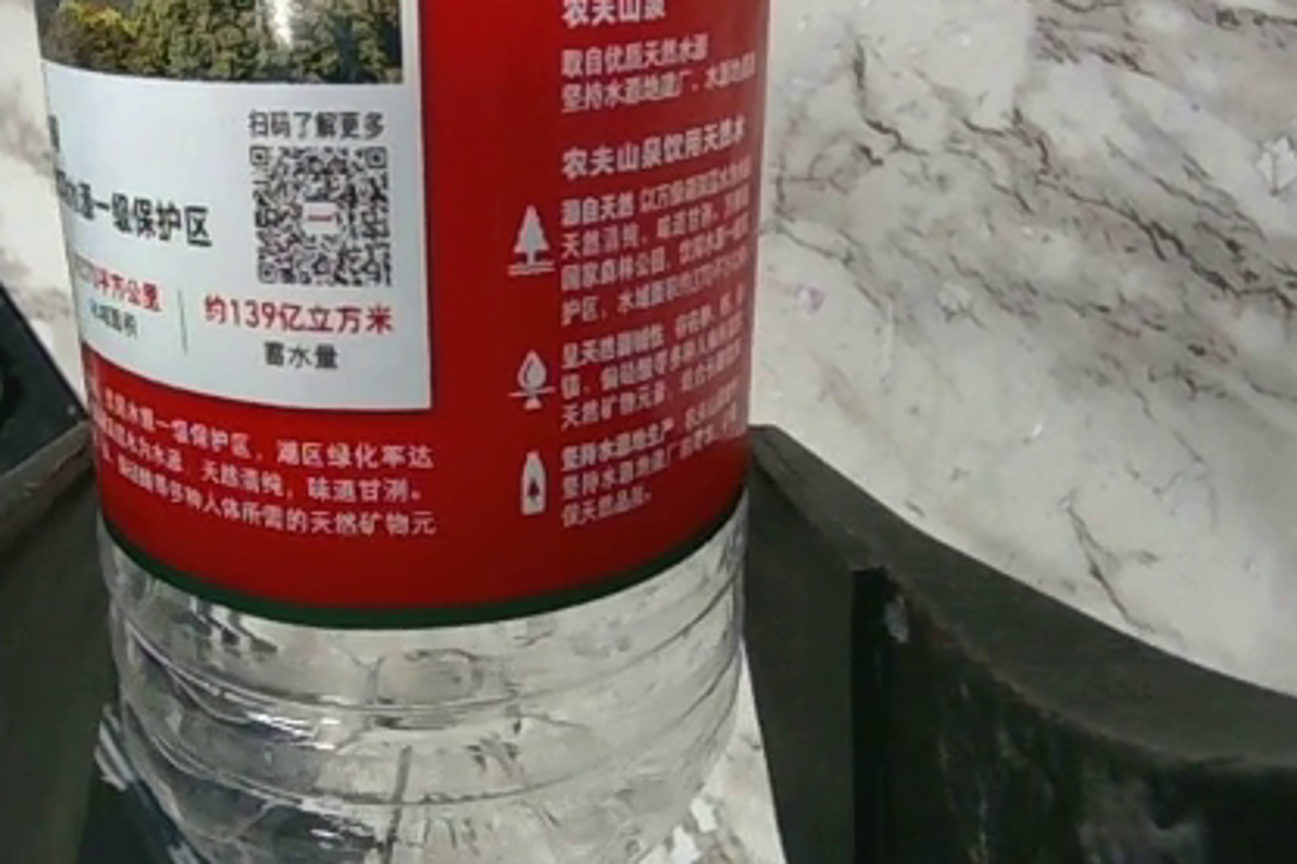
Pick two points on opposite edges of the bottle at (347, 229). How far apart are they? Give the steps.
True size ≈ 5.5 cm
Opposite edges: (67, 229), (752, 229)
Size in the image = 752 − 67 = 685 px
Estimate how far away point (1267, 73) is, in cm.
26.5
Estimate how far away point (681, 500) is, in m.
0.112
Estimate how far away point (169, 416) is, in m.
0.107
